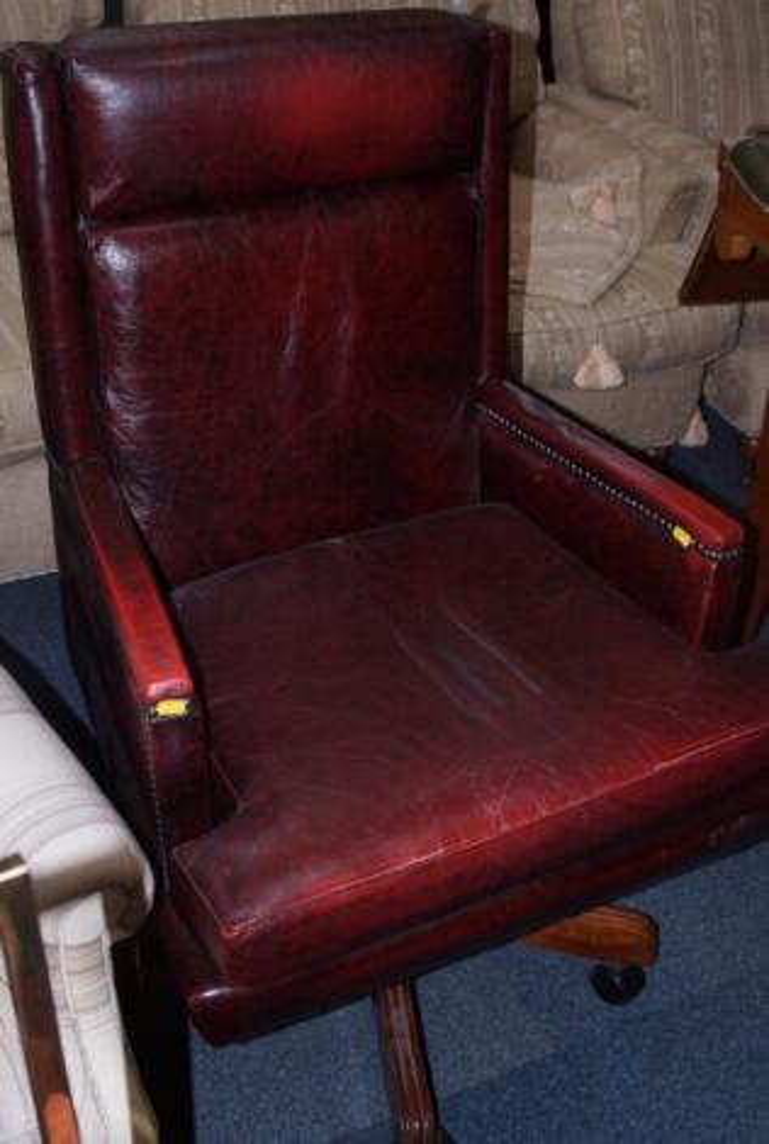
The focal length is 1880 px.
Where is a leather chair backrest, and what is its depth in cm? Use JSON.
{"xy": [281, 271], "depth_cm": 215.4}
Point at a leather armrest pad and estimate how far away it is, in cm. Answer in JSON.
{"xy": [614, 514], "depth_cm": 213.8}
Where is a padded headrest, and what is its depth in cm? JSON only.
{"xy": [271, 105], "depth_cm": 206.6}
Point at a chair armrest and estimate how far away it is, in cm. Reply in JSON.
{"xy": [130, 660], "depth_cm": 181.0}
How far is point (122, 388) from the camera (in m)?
2.114
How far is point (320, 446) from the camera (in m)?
2.246
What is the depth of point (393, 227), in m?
2.202
